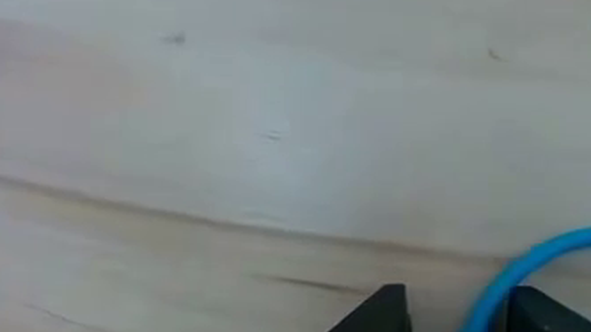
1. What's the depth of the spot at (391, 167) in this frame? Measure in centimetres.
10.9
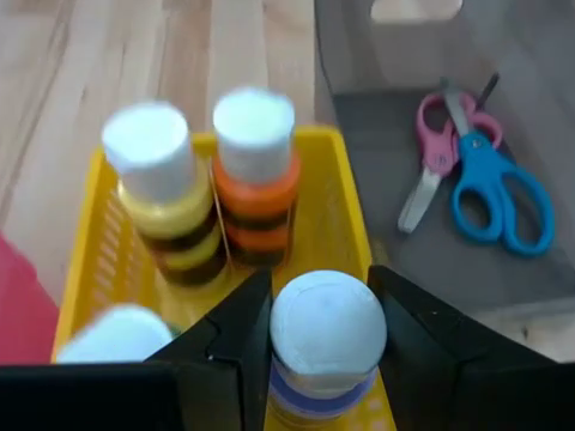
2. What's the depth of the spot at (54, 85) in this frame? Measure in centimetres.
28.1
